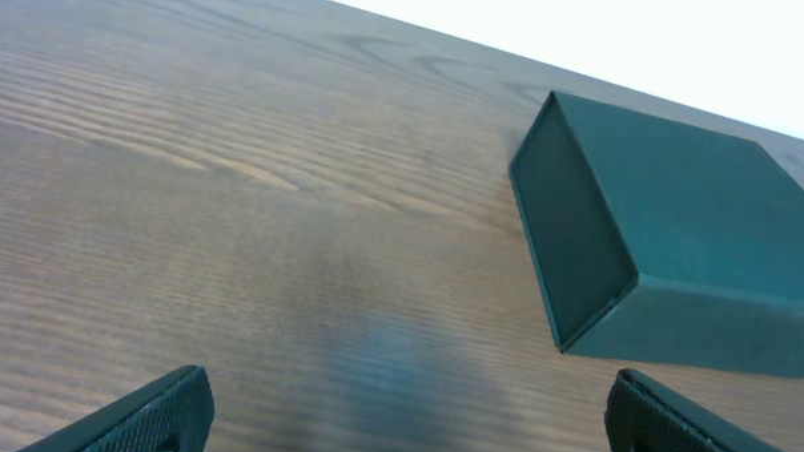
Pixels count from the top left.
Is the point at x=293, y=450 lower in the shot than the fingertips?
yes
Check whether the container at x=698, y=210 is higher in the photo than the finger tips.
yes
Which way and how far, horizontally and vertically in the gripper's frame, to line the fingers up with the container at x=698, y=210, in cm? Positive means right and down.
(18.6, 3.2)
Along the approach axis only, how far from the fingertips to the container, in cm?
18.2
